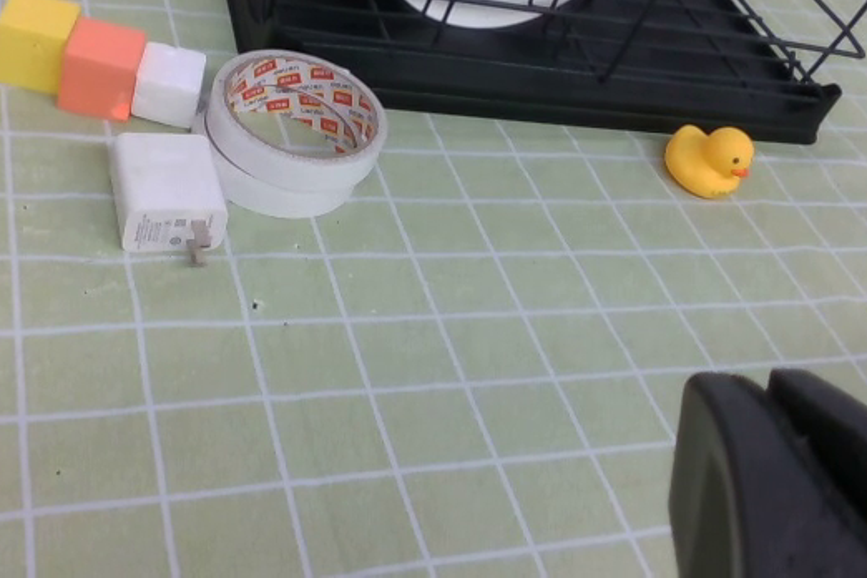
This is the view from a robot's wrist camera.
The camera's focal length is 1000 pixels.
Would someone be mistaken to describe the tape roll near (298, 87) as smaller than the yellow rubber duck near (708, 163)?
yes

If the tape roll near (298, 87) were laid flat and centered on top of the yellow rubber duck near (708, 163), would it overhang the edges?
yes

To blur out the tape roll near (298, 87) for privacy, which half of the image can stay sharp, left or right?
right

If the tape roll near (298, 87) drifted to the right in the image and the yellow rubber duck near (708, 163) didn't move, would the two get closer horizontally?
yes

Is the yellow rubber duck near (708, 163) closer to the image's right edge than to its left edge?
yes

